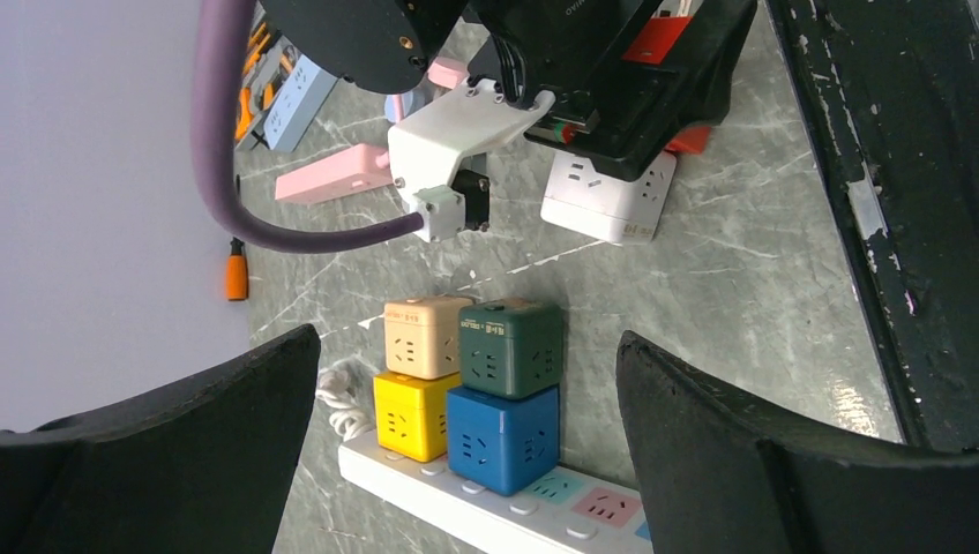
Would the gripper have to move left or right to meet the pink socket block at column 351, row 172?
left
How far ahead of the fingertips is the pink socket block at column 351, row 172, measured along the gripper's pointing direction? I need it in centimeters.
26.9
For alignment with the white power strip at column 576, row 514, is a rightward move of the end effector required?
Yep.
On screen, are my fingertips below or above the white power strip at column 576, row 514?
Above.
